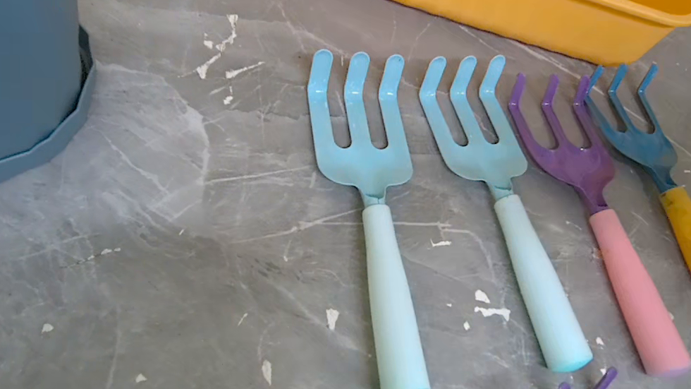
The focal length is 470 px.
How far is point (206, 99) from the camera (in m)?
0.306
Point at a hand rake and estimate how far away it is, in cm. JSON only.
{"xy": [486, 162], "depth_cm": 33.3}
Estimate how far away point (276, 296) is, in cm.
26.0
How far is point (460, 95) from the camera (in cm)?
35.7
